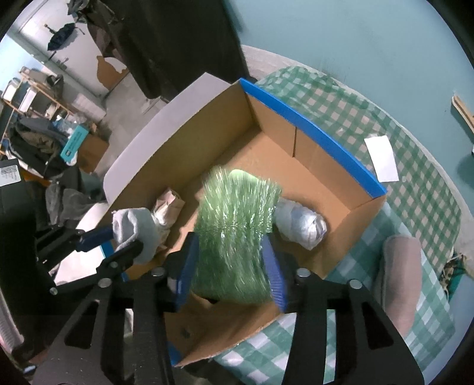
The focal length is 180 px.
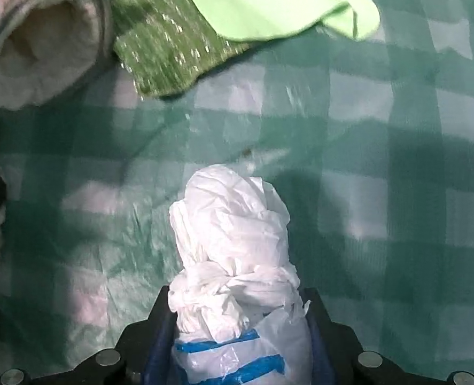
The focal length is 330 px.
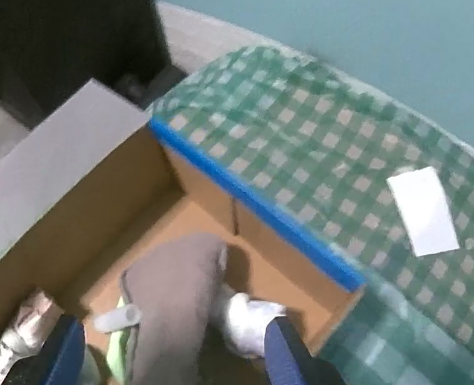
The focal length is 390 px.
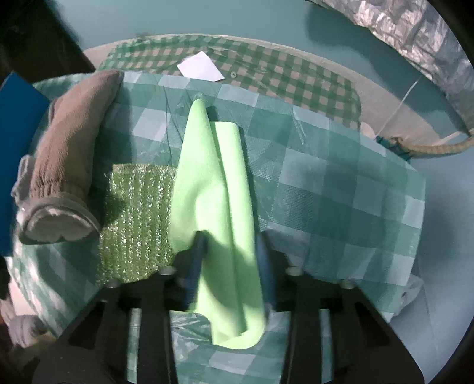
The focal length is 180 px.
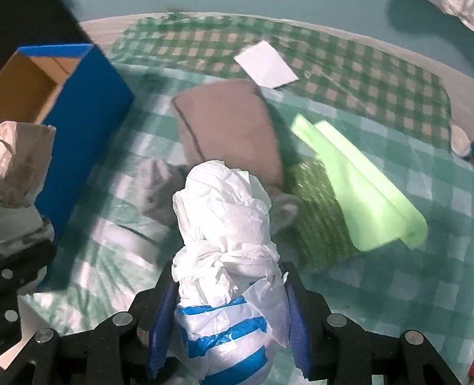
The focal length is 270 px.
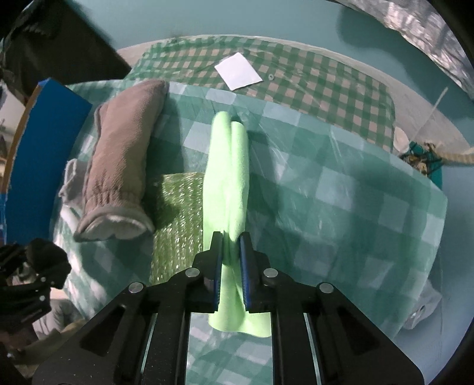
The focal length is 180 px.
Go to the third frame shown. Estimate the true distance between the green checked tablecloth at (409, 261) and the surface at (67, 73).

912 millimetres

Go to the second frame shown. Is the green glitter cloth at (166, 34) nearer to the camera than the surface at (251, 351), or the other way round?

The surface at (251, 351)

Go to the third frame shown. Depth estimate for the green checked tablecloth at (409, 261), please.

680 millimetres

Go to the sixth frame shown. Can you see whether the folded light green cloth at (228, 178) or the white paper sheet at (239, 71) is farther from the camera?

The white paper sheet

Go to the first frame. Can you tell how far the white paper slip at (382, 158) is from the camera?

489 millimetres

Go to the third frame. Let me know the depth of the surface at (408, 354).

319 millimetres

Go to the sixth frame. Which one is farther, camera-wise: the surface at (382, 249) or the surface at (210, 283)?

The surface at (382, 249)

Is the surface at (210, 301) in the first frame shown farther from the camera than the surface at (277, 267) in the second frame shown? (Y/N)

Y

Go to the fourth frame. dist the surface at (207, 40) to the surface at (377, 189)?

736 millimetres

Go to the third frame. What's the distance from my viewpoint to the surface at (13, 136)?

1370 millimetres

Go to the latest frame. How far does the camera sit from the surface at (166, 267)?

143 millimetres

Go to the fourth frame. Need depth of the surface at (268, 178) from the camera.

131 millimetres

